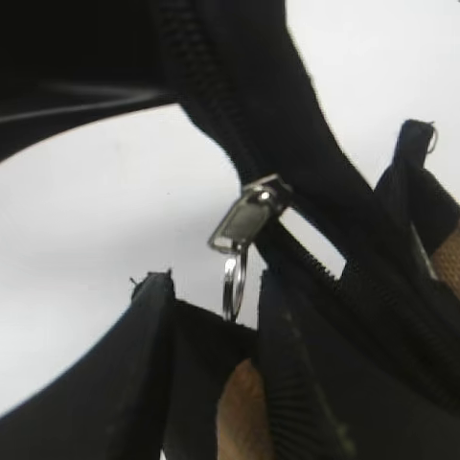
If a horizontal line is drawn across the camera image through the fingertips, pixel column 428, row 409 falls below it.
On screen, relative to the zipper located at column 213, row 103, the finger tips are lower.
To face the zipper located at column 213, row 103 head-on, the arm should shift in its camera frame up.
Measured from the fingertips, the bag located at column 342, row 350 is 44 mm away.
